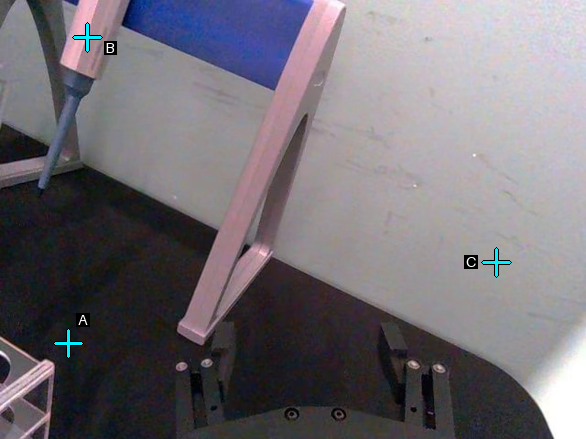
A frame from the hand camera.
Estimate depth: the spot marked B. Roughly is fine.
It's about 255 millimetres away.
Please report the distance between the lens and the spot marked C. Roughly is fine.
It's 381 millimetres away.
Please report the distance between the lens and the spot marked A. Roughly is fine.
257 millimetres.
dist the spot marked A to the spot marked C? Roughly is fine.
About 401 millimetres.
